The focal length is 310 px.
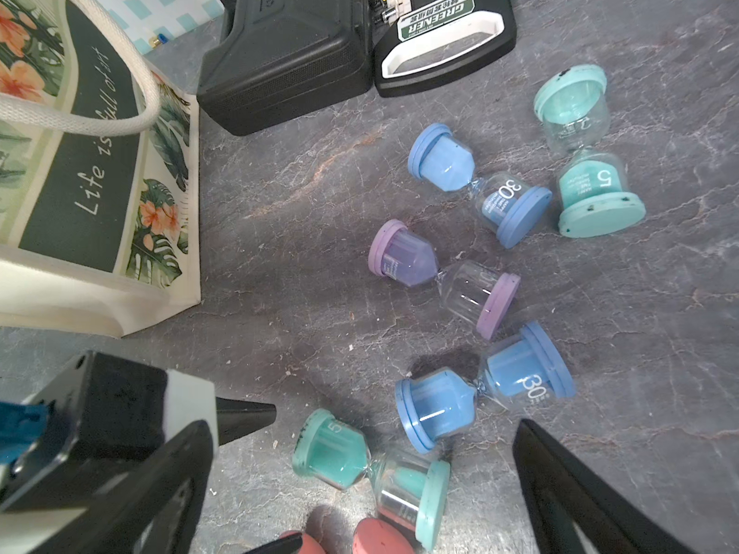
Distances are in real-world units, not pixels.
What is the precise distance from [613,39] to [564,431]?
278 mm

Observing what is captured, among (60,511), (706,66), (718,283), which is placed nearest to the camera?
(60,511)

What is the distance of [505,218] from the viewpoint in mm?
204

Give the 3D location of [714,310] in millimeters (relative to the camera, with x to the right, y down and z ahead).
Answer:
(202, 18, 185)

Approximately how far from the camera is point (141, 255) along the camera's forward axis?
11.54 inches

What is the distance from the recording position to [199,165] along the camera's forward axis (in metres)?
0.401

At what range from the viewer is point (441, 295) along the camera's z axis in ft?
0.763

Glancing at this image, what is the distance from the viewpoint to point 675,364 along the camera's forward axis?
186mm

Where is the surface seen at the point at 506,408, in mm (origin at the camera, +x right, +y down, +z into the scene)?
(92, 82, 212)

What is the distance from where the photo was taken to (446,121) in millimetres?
280

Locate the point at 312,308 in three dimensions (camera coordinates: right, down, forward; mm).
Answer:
(-53, 27, 286)

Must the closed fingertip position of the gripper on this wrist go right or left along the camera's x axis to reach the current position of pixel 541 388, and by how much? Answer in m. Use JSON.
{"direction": "right", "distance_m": 0.101}

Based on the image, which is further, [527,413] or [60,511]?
[527,413]

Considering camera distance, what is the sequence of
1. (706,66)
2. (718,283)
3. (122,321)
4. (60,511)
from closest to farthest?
(60,511) → (718,283) → (706,66) → (122,321)

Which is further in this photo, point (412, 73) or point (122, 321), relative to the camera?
point (122, 321)

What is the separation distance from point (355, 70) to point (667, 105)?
0.815 ft

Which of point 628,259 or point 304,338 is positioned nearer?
point 628,259

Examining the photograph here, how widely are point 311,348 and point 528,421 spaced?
0.208 m

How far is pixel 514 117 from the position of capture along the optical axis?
0.846ft

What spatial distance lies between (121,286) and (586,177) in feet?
1.211

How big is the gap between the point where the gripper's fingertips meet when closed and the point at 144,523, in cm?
5.6

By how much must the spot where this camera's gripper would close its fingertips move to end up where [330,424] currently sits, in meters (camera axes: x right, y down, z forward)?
(-0.027, 0.051, 0.130)

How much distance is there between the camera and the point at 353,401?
25.1 centimetres

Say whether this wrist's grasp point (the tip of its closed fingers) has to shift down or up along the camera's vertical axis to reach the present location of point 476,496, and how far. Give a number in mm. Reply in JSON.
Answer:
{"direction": "down", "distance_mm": 85}

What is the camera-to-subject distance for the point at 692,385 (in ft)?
0.594

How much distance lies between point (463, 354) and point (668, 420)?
115 mm

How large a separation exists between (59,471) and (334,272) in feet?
0.723
